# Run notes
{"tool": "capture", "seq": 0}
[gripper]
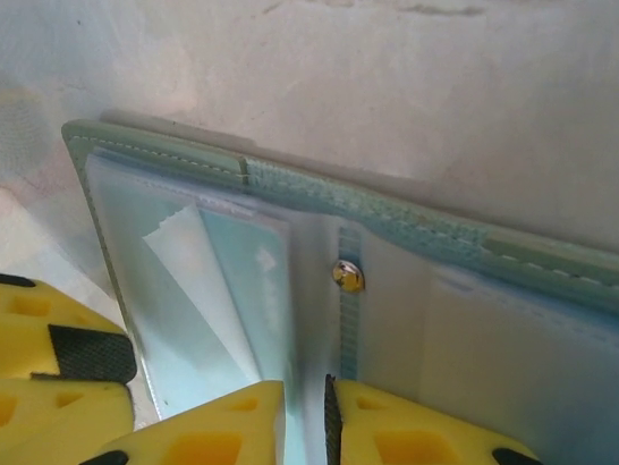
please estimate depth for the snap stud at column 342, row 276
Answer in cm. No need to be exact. about 8 cm
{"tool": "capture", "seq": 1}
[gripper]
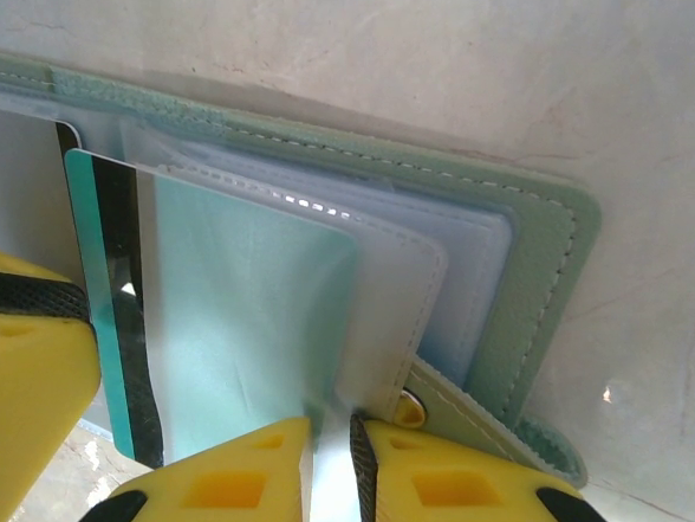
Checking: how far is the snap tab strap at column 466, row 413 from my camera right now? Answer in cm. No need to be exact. about 7 cm
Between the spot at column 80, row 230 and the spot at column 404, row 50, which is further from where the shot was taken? the spot at column 80, row 230
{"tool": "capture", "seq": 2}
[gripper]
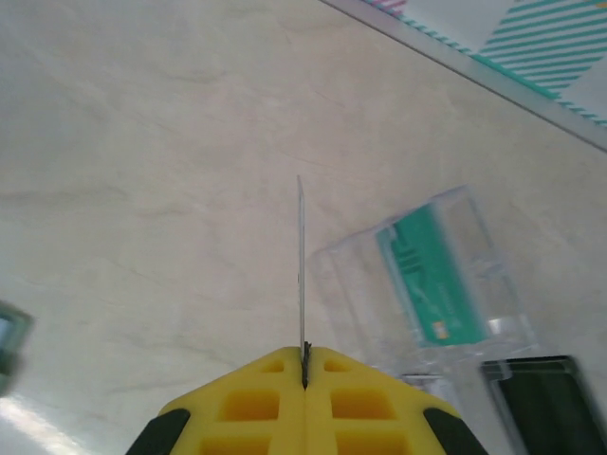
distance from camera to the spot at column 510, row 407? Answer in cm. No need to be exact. about 22 cm
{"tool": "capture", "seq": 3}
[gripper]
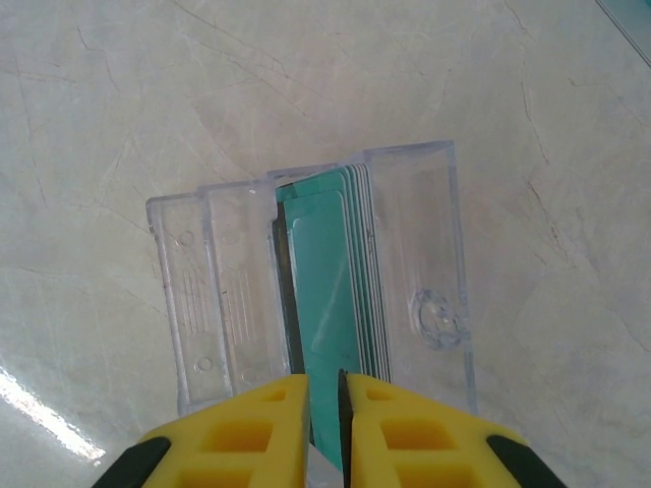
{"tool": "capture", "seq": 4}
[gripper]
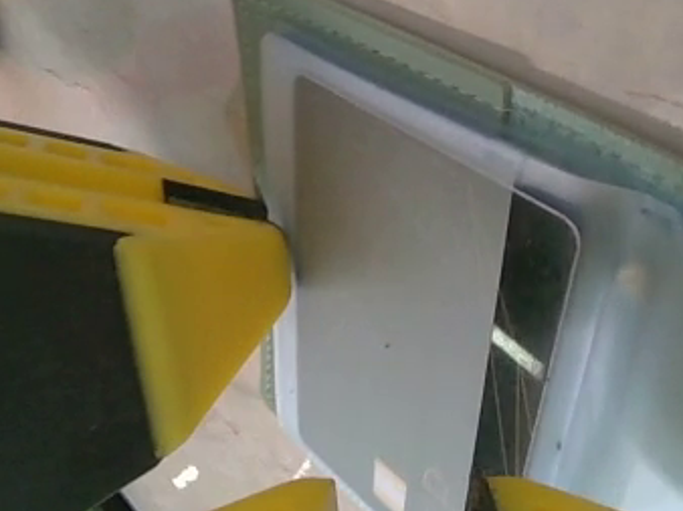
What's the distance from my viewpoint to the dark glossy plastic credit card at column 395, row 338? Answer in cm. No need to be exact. about 13 cm
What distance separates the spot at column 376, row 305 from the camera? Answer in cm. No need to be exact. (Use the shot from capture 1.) about 7 cm
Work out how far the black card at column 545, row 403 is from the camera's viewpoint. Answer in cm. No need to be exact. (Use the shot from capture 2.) about 20 cm
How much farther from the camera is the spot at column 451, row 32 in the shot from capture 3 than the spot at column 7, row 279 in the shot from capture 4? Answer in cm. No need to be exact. 9 cm
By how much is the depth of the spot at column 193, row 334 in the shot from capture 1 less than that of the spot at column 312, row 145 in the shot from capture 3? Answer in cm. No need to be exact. 10 cm
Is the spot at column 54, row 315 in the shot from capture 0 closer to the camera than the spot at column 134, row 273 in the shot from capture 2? yep
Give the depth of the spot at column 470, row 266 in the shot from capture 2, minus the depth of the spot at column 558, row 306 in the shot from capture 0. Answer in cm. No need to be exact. 26 cm
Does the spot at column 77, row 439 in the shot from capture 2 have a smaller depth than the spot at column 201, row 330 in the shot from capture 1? nope
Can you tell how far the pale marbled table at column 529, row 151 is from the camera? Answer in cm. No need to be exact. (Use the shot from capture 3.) about 21 cm
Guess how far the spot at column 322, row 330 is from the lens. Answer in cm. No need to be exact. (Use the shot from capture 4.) about 15 cm
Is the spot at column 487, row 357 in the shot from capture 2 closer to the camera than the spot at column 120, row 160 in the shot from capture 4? nope
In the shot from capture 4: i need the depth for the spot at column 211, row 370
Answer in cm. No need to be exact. about 13 cm
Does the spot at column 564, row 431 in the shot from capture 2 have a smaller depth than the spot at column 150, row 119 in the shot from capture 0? nope
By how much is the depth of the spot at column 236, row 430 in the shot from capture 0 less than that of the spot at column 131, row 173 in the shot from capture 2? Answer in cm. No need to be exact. 26 cm
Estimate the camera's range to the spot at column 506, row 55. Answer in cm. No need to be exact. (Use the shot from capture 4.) about 10 cm
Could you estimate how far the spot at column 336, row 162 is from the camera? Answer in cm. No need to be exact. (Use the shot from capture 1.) about 7 cm
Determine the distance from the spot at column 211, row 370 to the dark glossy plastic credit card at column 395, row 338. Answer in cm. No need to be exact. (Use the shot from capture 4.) about 3 cm
